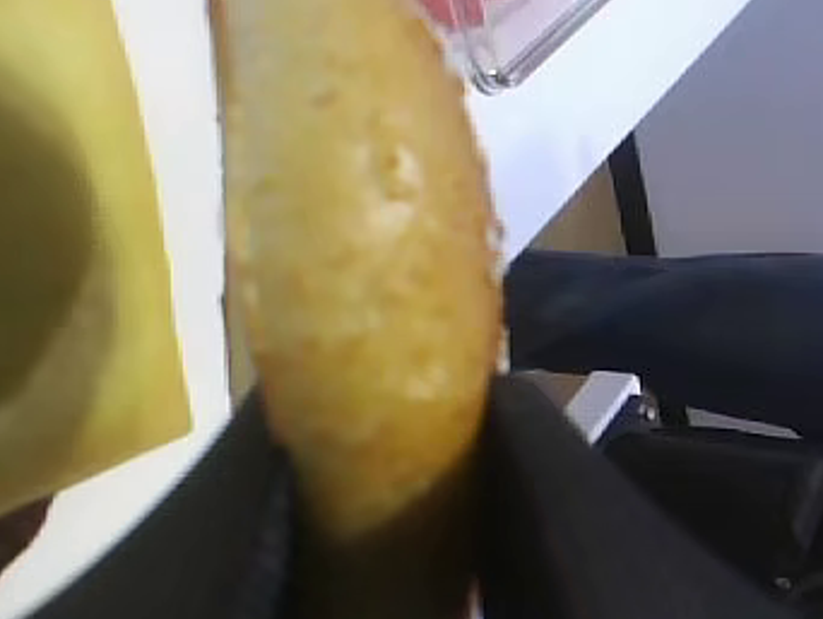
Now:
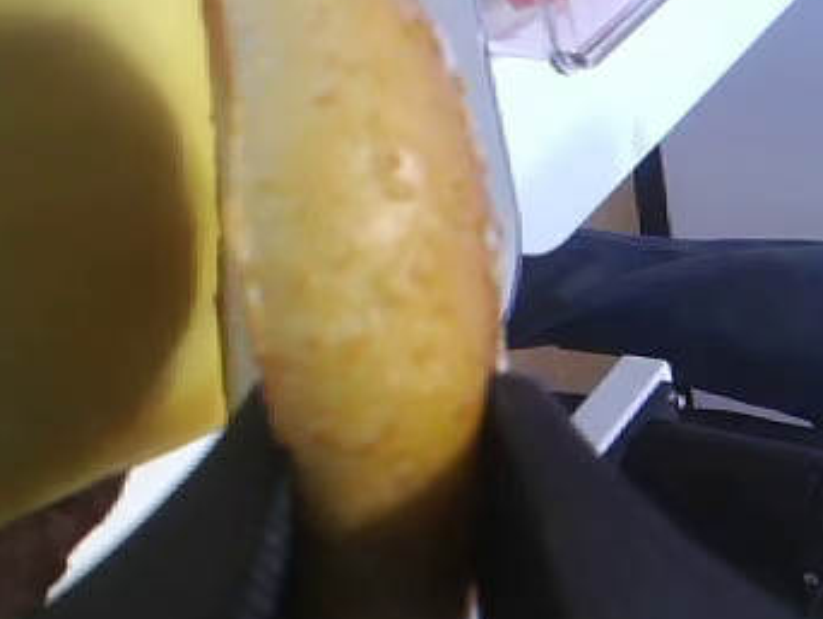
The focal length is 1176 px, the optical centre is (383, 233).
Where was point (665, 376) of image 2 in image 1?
[634, 390]
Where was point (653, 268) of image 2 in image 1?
[631, 285]
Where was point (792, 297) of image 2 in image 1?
[770, 307]
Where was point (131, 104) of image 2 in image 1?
[36, 140]
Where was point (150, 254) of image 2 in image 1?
[63, 284]
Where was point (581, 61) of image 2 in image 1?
[503, 81]
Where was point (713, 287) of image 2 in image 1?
[692, 302]
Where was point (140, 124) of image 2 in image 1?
[47, 158]
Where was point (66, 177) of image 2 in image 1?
out of view
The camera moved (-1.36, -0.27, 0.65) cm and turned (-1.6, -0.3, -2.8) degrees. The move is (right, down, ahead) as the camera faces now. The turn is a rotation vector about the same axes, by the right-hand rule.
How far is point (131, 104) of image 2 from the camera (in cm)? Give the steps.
Same point in image 1: (36, 140)
Lens distortion: small
Corrected for the turn = (36, 140) rotated by (1.6, 0.3, 2.8) degrees = (47, 90)
Shift in x = 47 − 131 = -84 px
Pixels from centre = 47 − 383 = -336 px
Depth = (focal length × move right − pixels from centre × move ahead) / shift = (1176 × (-1.36) − (-336) × 0.65) / (-84) = (-1599.36 − (-218.4)) / (-84) = -1380.96 / (-84) = 16.4 cm
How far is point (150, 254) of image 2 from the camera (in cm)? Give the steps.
Same point in image 1: (63, 284)
Lens distortion: small
Corrected for the turn = (63, 284) rotated by (1.6, 0.3, 2.8) degrees = (69, 236)
Shift in x = 69 − 150 = -81 px
Pixels from centre = 69 − 383 = -314 px
Depth = (focal length × move right − pixels from centre × move ahead) / shift = (1176 × (-1.36) − (-314) × 0.65) / (-81) = (-1599.36 − (-204.1)) / (-81) = -1395.26 / (-81) = 17.2 cm
